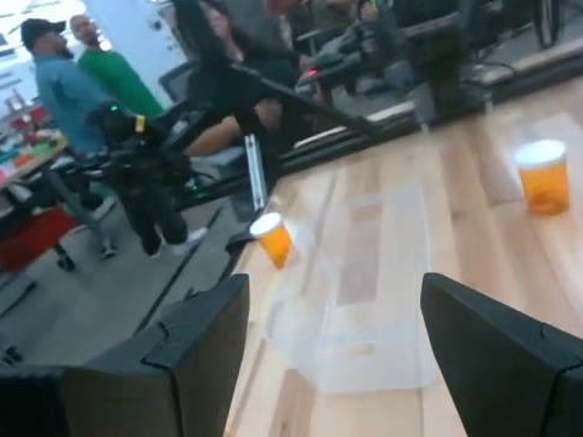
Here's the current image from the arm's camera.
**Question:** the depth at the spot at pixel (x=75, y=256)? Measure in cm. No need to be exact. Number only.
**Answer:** 382

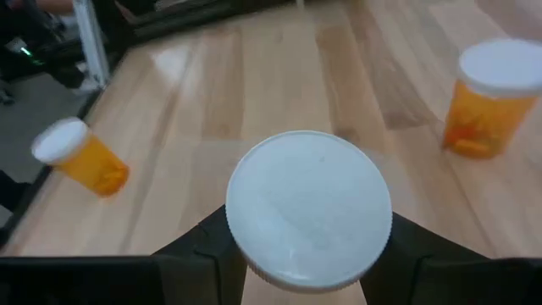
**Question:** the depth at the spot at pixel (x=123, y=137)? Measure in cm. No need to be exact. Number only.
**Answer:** 32

